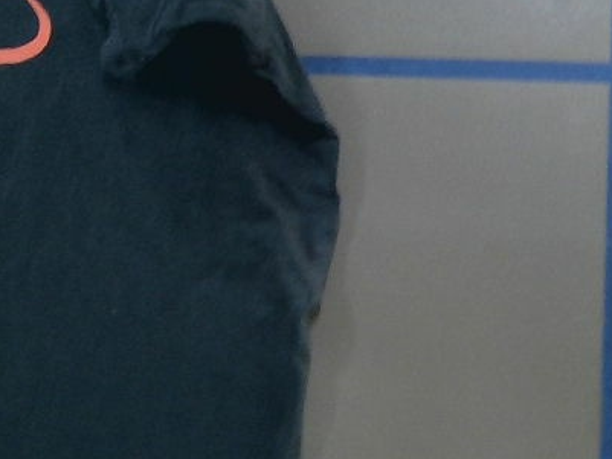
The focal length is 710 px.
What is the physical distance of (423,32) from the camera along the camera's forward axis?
1.091ft

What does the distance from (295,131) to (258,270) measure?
6.7 cm

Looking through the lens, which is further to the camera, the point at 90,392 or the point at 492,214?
the point at 90,392

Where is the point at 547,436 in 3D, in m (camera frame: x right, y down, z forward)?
(0.100, 0.086, 0.292)

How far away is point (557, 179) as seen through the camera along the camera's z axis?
30.9 centimetres

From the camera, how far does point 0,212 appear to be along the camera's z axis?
0.356m

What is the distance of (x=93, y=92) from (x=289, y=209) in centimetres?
11.9

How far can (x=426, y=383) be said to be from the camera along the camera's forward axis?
30.6 centimetres

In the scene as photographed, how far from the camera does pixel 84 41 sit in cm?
36.0

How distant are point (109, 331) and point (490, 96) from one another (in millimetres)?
209

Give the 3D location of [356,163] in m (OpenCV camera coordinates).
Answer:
(0.024, -0.031, 0.329)

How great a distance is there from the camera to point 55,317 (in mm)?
344

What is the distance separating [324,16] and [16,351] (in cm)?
21.9

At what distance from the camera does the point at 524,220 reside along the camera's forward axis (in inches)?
12.15

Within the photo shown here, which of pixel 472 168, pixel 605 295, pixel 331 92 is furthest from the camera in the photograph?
pixel 331 92

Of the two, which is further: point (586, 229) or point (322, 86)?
point (322, 86)

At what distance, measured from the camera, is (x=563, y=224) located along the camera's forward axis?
305mm

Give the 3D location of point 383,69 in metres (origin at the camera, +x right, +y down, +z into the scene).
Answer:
(0.037, -0.077, 0.334)

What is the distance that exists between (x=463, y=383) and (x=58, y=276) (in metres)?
0.196

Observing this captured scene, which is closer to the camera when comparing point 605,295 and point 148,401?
point 605,295

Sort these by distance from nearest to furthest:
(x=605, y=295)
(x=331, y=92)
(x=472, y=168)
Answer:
(x=605, y=295) → (x=472, y=168) → (x=331, y=92)

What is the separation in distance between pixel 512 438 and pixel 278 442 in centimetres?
9.9

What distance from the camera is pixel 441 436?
301 millimetres
